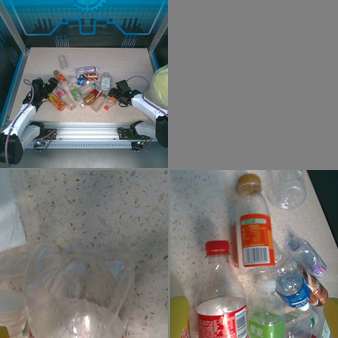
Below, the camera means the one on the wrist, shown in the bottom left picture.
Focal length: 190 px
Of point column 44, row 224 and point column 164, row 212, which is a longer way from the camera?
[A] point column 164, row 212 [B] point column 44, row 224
B
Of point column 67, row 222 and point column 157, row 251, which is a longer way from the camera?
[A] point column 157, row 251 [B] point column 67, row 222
B
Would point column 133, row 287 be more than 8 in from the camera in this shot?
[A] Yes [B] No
B
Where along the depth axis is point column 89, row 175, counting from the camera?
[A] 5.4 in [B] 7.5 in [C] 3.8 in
A
